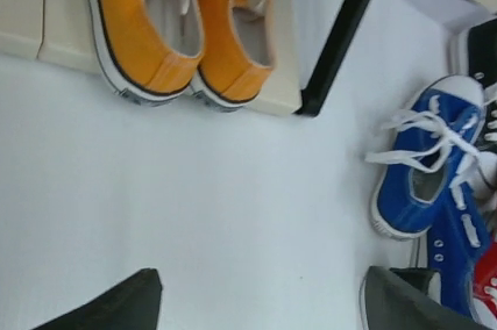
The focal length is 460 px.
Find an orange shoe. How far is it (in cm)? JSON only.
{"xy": [148, 28], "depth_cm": 28.0}
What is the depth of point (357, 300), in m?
0.479
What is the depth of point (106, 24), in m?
0.295
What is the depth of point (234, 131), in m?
0.418
